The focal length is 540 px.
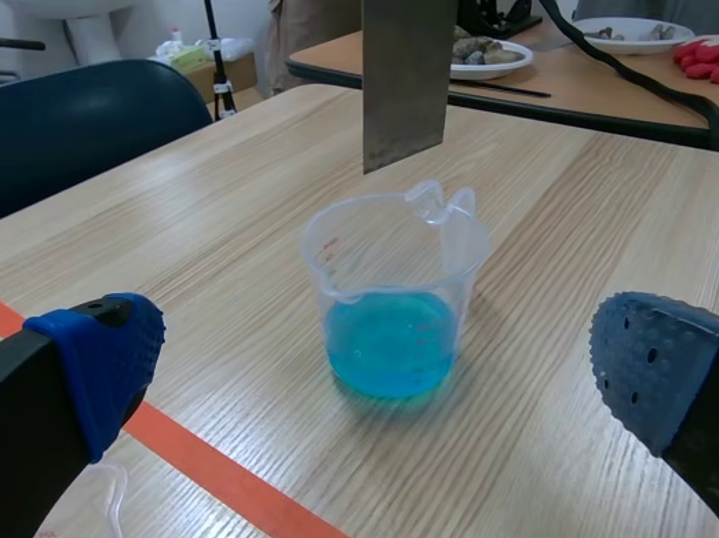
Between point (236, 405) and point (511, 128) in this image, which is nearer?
point (236, 405)

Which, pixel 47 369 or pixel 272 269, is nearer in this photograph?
pixel 47 369

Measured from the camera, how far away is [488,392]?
0.300m

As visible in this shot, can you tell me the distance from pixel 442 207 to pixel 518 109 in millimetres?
411

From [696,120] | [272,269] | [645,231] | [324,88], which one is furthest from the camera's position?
[324,88]

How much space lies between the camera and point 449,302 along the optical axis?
26.2cm

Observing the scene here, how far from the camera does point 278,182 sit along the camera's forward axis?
1.721 ft

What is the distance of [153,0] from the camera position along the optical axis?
217.5 cm

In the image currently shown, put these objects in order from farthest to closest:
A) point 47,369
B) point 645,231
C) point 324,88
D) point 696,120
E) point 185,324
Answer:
point 324,88 → point 696,120 → point 645,231 → point 185,324 → point 47,369

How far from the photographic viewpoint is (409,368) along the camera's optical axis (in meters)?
0.279

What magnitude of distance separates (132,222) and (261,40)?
2.112m

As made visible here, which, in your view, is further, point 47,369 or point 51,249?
point 51,249

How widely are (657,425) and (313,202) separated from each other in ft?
1.361

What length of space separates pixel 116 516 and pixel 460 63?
27.17 inches

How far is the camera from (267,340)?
1.113ft

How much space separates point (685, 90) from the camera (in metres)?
0.689

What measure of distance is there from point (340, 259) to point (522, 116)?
446 mm

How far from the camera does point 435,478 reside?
25.7cm

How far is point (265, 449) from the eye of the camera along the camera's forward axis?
0.272 meters

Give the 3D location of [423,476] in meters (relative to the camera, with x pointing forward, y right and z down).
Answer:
(0.258, 0.031, 0.100)

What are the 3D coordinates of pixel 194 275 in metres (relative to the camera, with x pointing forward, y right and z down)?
(0.399, -0.123, 0.005)

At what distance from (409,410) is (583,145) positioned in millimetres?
403

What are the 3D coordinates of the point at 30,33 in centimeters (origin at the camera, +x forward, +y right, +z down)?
(216.1, -133.1, -95.6)
